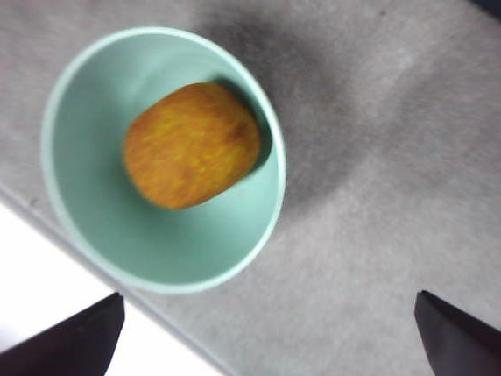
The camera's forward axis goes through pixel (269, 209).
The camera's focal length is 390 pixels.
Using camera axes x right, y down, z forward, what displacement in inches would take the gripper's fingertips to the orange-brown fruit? (-1.4, -2.4, 2.4)
